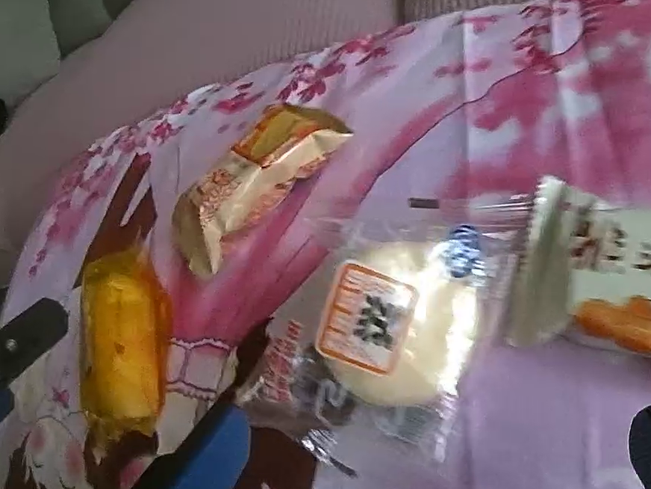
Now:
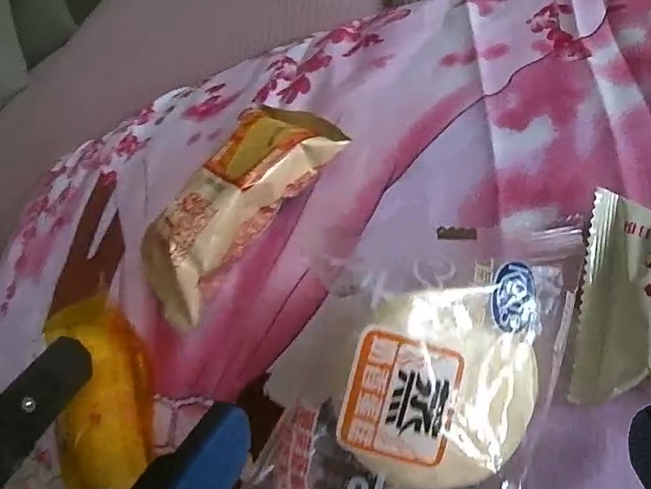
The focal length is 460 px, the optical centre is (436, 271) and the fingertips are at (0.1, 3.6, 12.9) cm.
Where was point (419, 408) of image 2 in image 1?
[379, 325]
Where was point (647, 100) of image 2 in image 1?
[604, 107]
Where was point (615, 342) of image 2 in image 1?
[547, 296]
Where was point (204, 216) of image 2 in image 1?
[230, 187]
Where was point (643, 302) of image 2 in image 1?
[568, 262]
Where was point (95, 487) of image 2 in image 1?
[109, 413]
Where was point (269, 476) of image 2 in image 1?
[259, 388]
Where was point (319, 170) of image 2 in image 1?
[326, 158]
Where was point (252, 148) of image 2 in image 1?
[273, 135]
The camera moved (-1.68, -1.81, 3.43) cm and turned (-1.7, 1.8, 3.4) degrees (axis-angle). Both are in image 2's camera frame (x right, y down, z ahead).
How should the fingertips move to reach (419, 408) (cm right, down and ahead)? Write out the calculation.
Match in image 1: (379, 325)
Lens distortion: small
Corrected for the turn = (379, 325) rotated by (1.7, -1.8, -3.4) degrees = (367, 315)
Shift in y = 315 - 408 = -93 px
Pixels from centre = 315 - 271 = 44 px
Depth = (focal length * move down - pixels from centre * move ahead) / shift = (460 * (-1.81) - 44 * 3.43) / (-93) = (-832.6 - 150.92) / (-93) = -983.52 / (-93) = 10.6 cm
Right of the camera = (x - centre x) * depth / focal length = (419 - 436) * 10.6 / 460 = -0.4 cm
Down from the camera = (y - centre y) * depth / focal length = (408 - 271) * 10.6 / 460 = 3.2 cm
Offset = (right, down, depth) - fingertips = (-0.4, 3.2, 10.6) - (0.1, 3.6, 12.9) = (-0.5, -0.4, -2.3) cm
If I closed now, would that point be between the fingertips? yes
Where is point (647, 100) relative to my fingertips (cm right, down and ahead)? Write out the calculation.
Match in image 1: (604, 107)
Lens distortion: too large to triangulate
Depth by eye: about 15.7 cm
Right of the camera: about 8.3 cm
Down from the camera: about -6.7 cm
Offset = (right, down, depth) - fingertips = (8.3, -6.7, 15.7) - (0.1, 3.6, 12.9) = (8.2, -10.3, 2.8) cm
If I closed now, would that point be between the fingertips? no
